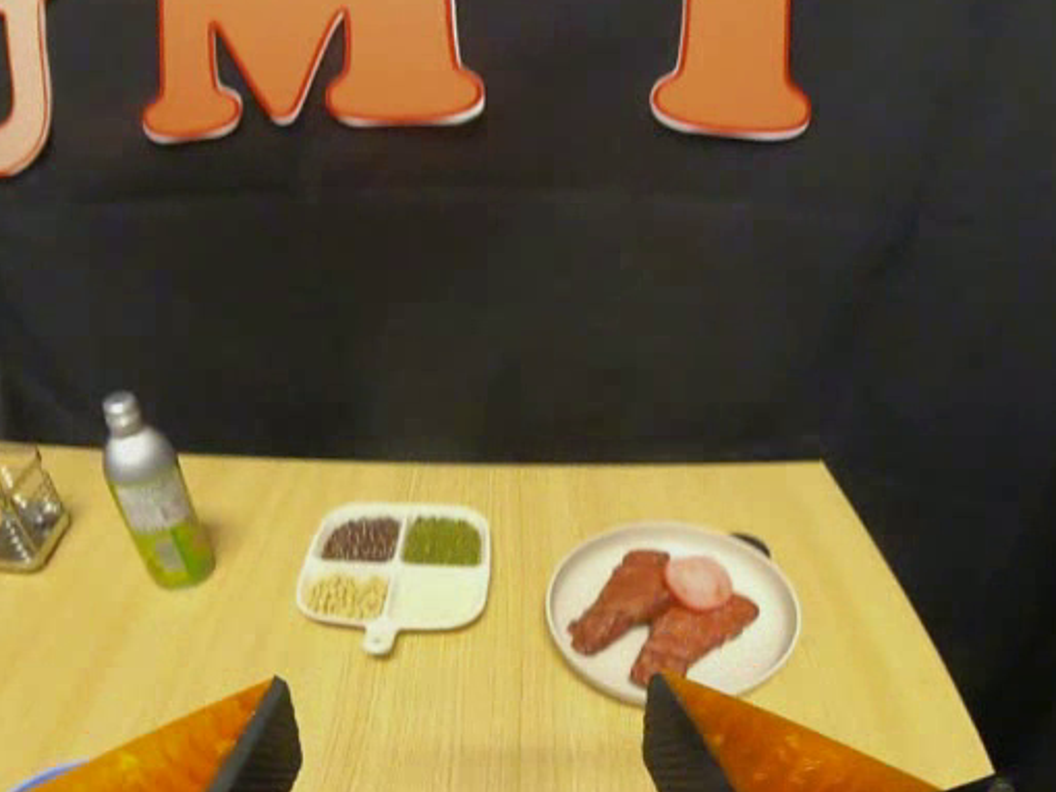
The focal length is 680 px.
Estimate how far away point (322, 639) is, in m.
0.497
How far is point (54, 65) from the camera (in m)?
0.511
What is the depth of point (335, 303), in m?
0.615
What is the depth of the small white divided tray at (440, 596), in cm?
57.9
